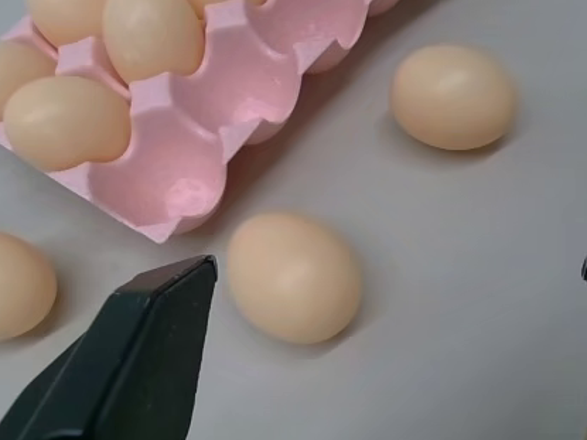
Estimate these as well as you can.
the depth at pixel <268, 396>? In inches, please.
7.0 in
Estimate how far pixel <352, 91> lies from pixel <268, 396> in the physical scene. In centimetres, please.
13.7 cm
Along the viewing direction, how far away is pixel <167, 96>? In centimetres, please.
21.4 cm
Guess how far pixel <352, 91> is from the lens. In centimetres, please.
24.6 cm
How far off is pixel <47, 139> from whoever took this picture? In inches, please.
8.2 in
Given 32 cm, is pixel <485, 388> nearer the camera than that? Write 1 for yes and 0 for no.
1
